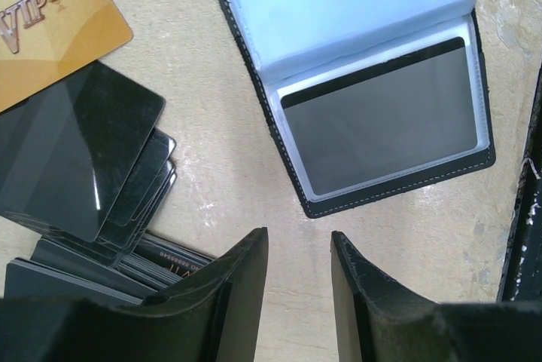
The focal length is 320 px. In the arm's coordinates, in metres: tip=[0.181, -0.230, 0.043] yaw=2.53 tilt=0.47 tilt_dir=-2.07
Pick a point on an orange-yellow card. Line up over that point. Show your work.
Orange-yellow card: pixel (52, 34)
Where the gripper would land: (303, 208)
Offset right in the image ~ -0.113 m
Offset up in the image ~ 0.086 m
Image right, in the arm's axes = (cos(yaw), sin(yaw)) = (cos(2.53), sin(2.53)) = (-0.819, 0.574)
Image up, in the arm's axes = (-sin(yaw), cos(yaw)) = (-0.574, -0.819)
Move = offset right * image right + offset up * image up = -0.113 * (-0.819, 0.574) + 0.086 * (-0.574, -0.819) = (0.043, -0.135) m
Goal = tip + move = (0.181, -0.230) + (0.043, -0.135) = (0.224, -0.365) m
Length of the move = sqrt(0.043**2 + (-0.135)**2) = 0.142 m
Lined up to begin with (within 0.02 m)? 0.142 >= 0.02, so no
